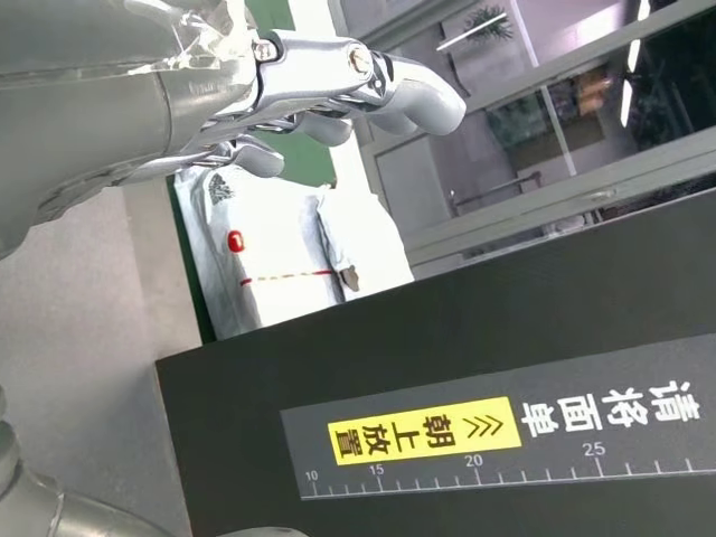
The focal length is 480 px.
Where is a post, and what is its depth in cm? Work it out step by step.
Location: (520, 391)
Edges: (532, 365), (540, 483)
Size in pixels = sqrt((540 - 532)^2 + (483 - 365)^2) = 118 px
Actual size ≈ 4.6 cm
Depth = focal length * actual size / size in pixels = 480 * 4.6 / 118 = 18.7 cm
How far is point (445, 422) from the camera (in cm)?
20.5
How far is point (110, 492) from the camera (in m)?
0.248
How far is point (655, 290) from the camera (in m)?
0.167
